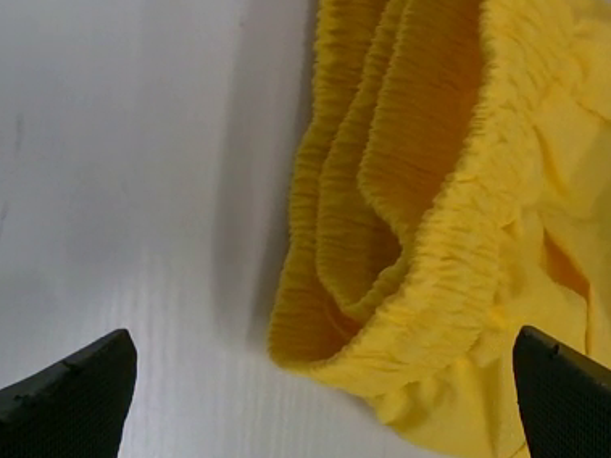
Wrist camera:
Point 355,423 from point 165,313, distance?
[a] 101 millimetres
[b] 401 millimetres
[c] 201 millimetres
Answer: [a] 101 millimetres
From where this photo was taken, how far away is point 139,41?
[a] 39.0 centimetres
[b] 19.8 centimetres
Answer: [b] 19.8 centimetres
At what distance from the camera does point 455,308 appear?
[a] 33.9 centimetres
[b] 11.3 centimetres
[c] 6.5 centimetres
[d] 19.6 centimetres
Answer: [d] 19.6 centimetres
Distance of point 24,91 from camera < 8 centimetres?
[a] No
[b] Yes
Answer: [a] No
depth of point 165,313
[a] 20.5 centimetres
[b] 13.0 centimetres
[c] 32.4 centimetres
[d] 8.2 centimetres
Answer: [a] 20.5 centimetres
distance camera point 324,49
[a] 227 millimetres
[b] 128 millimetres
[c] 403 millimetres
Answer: [a] 227 millimetres
